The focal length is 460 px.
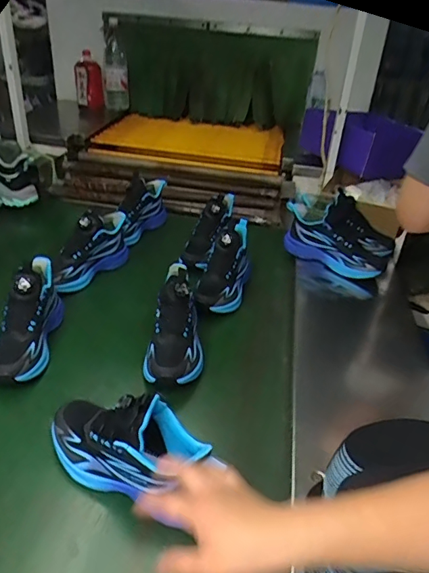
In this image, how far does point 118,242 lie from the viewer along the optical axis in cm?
101.8

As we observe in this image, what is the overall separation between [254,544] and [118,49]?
159.1 centimetres

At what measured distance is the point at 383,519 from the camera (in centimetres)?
31.5

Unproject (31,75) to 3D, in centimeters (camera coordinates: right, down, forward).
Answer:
(-76.6, -88.1, 196.0)

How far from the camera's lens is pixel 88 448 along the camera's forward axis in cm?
56.8

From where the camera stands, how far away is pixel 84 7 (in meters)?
1.53

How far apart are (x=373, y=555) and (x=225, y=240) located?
67.3 cm

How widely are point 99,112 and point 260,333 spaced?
1.14 m

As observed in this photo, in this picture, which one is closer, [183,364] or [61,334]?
[183,364]

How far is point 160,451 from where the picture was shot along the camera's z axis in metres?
0.60

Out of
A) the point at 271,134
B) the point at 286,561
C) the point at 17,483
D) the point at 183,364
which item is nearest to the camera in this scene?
the point at 286,561

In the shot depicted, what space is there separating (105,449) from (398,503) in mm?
349

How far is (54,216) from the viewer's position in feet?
4.33

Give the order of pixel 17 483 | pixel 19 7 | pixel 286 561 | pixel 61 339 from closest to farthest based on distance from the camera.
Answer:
pixel 286 561 → pixel 17 483 → pixel 61 339 → pixel 19 7

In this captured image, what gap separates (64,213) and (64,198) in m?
0.05

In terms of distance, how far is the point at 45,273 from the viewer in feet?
2.65

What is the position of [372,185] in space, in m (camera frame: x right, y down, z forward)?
(0.386, -0.247, 1.138)

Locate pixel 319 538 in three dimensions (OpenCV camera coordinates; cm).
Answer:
(7.5, 18.1, 33.0)

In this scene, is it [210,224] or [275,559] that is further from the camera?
[210,224]

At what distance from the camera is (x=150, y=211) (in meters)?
1.19

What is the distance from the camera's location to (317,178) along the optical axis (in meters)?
1.26

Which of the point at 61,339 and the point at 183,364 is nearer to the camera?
the point at 183,364

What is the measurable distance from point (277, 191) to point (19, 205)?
69.0cm
